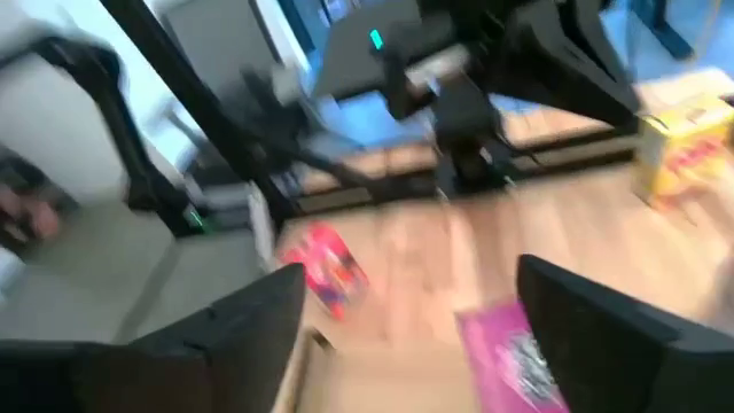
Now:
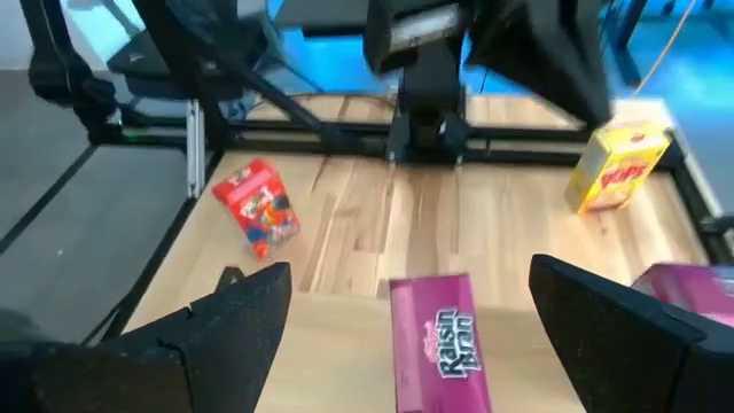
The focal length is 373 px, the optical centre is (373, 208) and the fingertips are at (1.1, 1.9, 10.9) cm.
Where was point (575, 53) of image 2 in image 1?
[589, 59]
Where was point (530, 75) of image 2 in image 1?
[546, 91]
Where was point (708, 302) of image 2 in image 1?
out of view
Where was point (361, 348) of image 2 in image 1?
[448, 391]
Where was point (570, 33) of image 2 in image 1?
[578, 43]
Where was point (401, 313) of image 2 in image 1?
[474, 346]
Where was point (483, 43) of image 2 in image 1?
[498, 71]
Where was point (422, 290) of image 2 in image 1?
[489, 319]
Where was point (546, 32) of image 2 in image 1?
[555, 47]
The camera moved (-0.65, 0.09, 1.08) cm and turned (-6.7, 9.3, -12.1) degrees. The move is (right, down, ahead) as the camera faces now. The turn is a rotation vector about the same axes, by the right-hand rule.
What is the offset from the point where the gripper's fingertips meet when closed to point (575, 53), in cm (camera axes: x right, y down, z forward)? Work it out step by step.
In image 1: (589, 59)
Lens distortion: small
With the camera's turn undone = (589, 59) rotated by (6.7, -9.3, 12.1) degrees = (551, 63)
Disparity in x = 551 - 575 = -24 px
Pixels from centre = 551 - 373 = 178 px
Depth = (focal length * move right - pixels from centre * move ahead) / disparity = (373 * (-0.65) - 178 * 1.08) / (-24) = (-242.45 - 192.24) / (-24) = -434.69 / (-24) = 18.1 cm
Right of the camera = (x - centre x) * depth / focal length = (575 - 373) * 18.1 / 373 = 9.8 cm
Down from the camera = (y - centre y) * depth / focal length = (53 - 208) * 18.1 / 373 = -7.5 cm
From the fingertips = (right, down, depth) - fingertips = (9.8, -7.5, 18.1) - (1.1, 1.9, 10.9) = (8.7, -9.4, 7.2) cm
Between the fingers? no
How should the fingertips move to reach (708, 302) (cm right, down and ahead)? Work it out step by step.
In image 1: out of view, so can't triangulate
Depth by eye ≈ 16.0 cm
Right of the camera = (x - centre x) * depth / focal length = (708 - 373) * 16.0 / 373 = 14.4 cm
Down from the camera = (y - centre y) * depth / focal length = (302 - 208) * 16.0 / 373 = 4.0 cm
From the fingertips = (right, down, depth) - fingertips = (14.4, 4.0, 16.0) - (1.1, 1.9, 10.9) = (13.3, 2.1, 5.1) cm
Between the fingers? no
